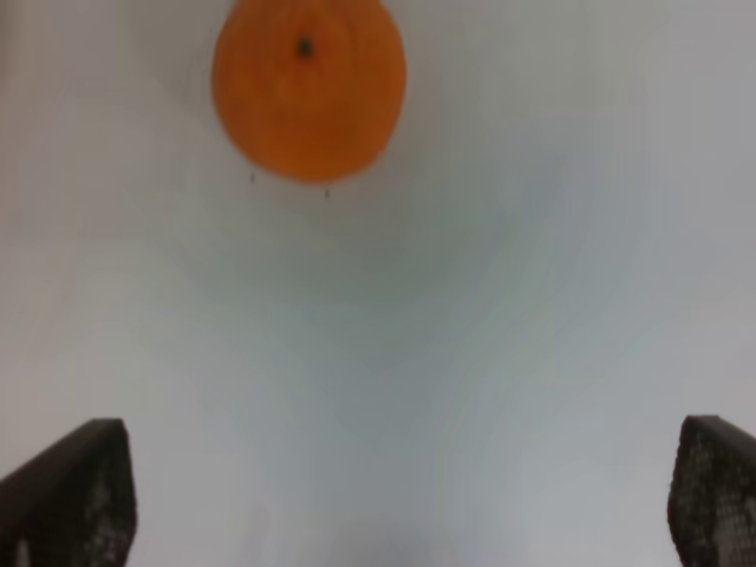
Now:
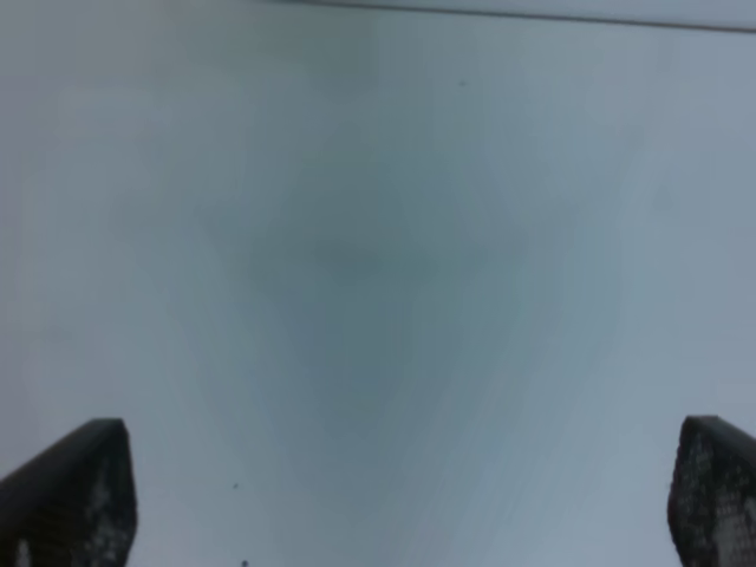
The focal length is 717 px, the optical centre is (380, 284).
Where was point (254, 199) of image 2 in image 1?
out of view
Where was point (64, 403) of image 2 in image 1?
out of view
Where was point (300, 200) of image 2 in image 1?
out of view
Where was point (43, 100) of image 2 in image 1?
out of view
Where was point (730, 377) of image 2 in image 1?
out of view
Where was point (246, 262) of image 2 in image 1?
out of view
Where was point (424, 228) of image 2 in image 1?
out of view
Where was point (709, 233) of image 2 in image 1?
out of view
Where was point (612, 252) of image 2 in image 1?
out of view
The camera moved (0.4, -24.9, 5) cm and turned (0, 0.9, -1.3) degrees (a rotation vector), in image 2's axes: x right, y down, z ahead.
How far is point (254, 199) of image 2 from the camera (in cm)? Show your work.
Same point in image 1: out of view, so can't triangulate
Estimated depth ~ 30.2 cm
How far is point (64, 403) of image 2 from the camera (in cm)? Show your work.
Same point in image 1: out of view, so can't triangulate
Estimated depth ~ 29.9 cm
